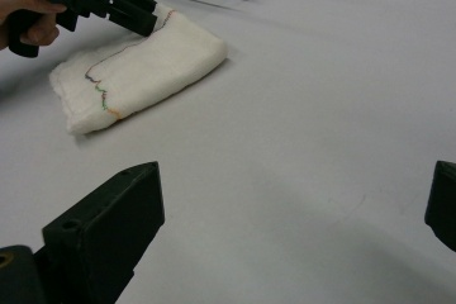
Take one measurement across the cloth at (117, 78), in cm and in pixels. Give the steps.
Physical size ≈ 13.8 cm
Opposite edges: (64, 111), (202, 27)
Apparent size = sqrt((202 - 64)^2 + (111 - 27)^2) = 162 px
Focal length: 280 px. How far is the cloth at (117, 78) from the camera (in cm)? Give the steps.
Distance = focal length * physical size / apparent size = 280 * 13.8 / 162 = 23.9 cm
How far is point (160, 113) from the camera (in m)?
0.220
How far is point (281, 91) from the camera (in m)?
0.205
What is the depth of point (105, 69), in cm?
25.1
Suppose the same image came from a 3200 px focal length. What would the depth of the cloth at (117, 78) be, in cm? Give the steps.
Distance = focal length * physical size / apparent size = 3200 * 13.8 / 162 = 272.6 cm
